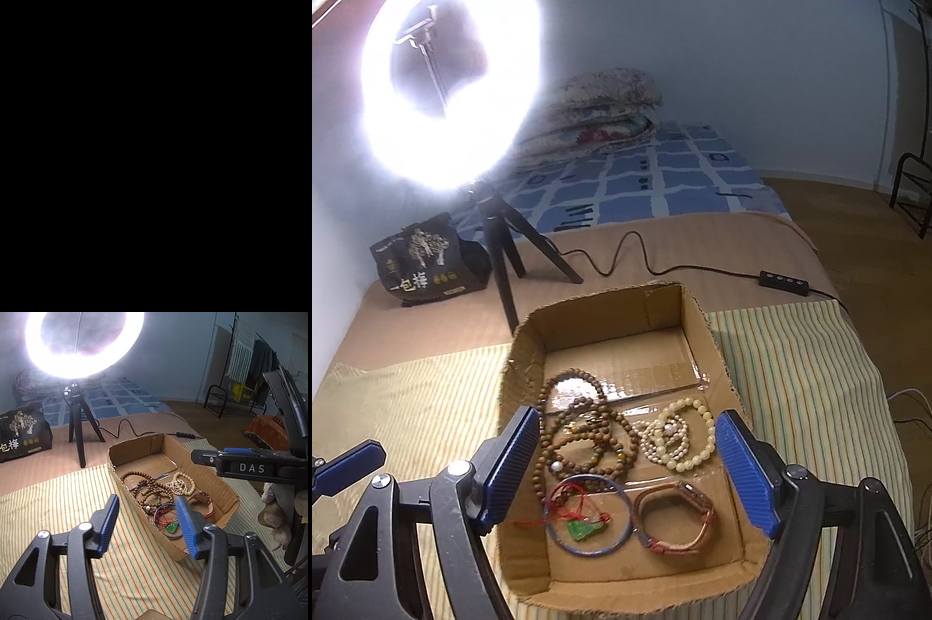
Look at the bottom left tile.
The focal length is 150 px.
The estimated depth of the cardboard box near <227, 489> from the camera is 27.7 cm.
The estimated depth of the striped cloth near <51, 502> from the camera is 24.7 cm.
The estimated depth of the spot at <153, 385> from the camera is 162.7 cm.
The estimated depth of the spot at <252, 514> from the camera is 30.3 cm.
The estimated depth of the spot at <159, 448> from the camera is 40.6 cm.
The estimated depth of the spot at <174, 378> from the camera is 166.7 cm.
